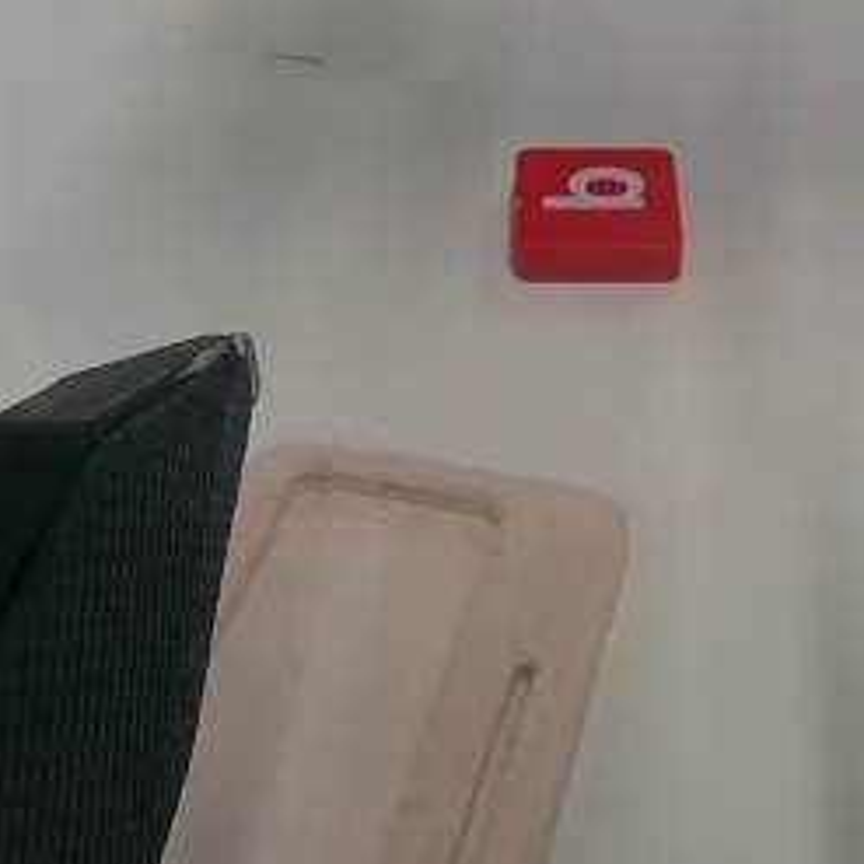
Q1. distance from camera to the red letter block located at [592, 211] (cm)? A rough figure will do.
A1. 26 cm from the camera.

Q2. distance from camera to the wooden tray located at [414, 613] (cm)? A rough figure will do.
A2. 20 cm from the camera.

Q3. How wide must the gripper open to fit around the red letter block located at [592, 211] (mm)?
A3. Around 31 mm across.

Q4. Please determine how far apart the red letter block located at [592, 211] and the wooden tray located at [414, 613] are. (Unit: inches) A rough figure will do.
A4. My estimate is 4 in.

